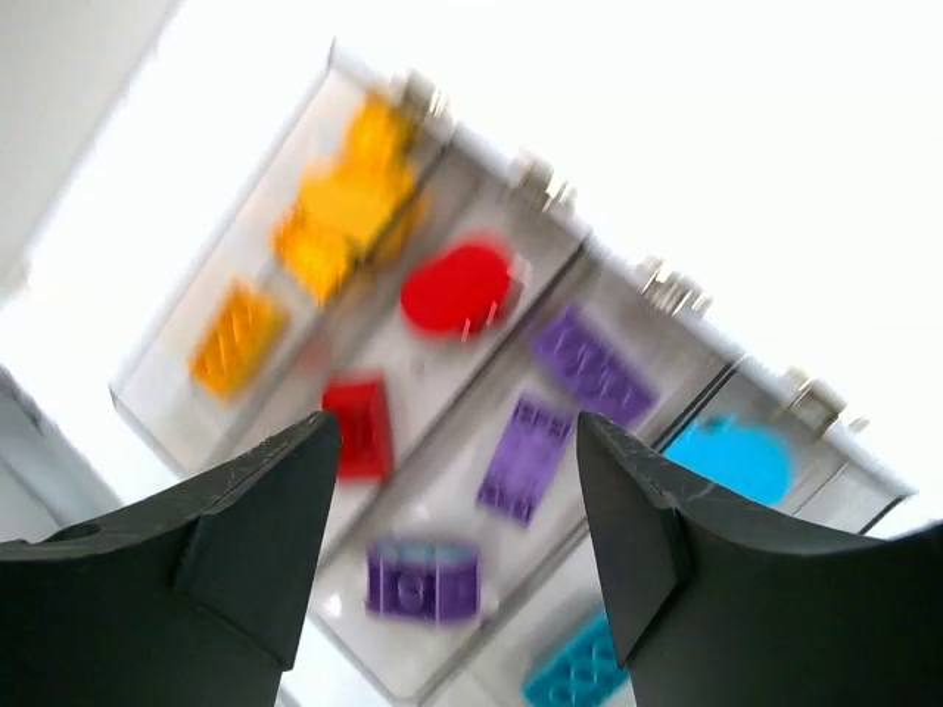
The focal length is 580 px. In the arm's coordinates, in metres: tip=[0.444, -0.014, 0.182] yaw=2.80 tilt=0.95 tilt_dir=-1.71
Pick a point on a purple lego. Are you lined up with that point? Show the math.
Purple lego: pixel (528, 452)
Where the gripper would land, going straight down: (551, 399)
Gap right in the image ≈ -0.010 m
Gap up in the image ≈ -0.027 m
Image right, in the arm's axes = (cos(yaw), sin(yaw)) = (cos(2.80), sin(2.80)) = (-0.942, 0.335)
Image up, in the arm's axes = (-sin(yaw), cos(yaw)) = (-0.335, -0.942)
Move = gap right × image right + gap up × image up = -0.010 × (-0.942, 0.335) + (-0.027) × (-0.335, -0.942) = (0.018, 0.022) m
New position = tip + move = (0.444, -0.014) + (0.018, 0.022) = (0.462, 0.008) m
Length of the move = √(0.018² + 0.022²) = 0.028 m
Lined up (within 0.02 m)? 0.028 ≥ 0.02, so no
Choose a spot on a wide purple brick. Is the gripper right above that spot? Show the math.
Wide purple brick: pixel (420, 581)
Where the gripper would land, going straight down: (551, 399)
Gap right in the image ≈ -0.061 m
Gap up in the image ≈ -0.091 m
Image right, in the arm's axes = (cos(yaw), sin(yaw)) = (cos(2.80), sin(2.80)) = (-0.942, 0.335)
Image up, in the arm's axes = (-sin(yaw), cos(yaw)) = (-0.335, -0.942)
Move = gap right × image right + gap up × image up = -0.061 × (-0.942, 0.335) + (-0.091) × (-0.335, -0.942) = (0.088, 0.065) m
New position = tip + move = (0.444, -0.014) + (0.088, 0.065) = (0.532, 0.051) m
Length of the move = √(0.088² + 0.065²) = 0.109 m
Lined up (within 0.02 m)? 0.109 ≥ 0.02, so no
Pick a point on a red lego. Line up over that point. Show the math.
Red lego: pixel (355, 398)
Where the gripper would land, going straight down: (551, 399)
Gap right in the image ≈ -0.105 m
Gap up in the image ≈ 0.001 m
Image right, in the arm's axes = (cos(yaw), sin(yaw)) = (cos(2.80), sin(2.80)) = (-0.942, 0.335)
Image up, in the arm's axes = (-sin(yaw), cos(yaw)) = (-0.335, -0.942)
Move = gap right × image right + gap up × image up = -0.105 × (-0.942, 0.335) + 0.001 × (-0.335, -0.942) = (0.099, -0.036) m
New position = tip + move = (0.444, -0.014) + (0.099, -0.036) = (0.543, -0.050) m
Length of the move = √(0.099² + (-0.036)²) = 0.105 m
Lined up to begin with (within 0.02 m)? 0.105 ≥ 0.02, so no
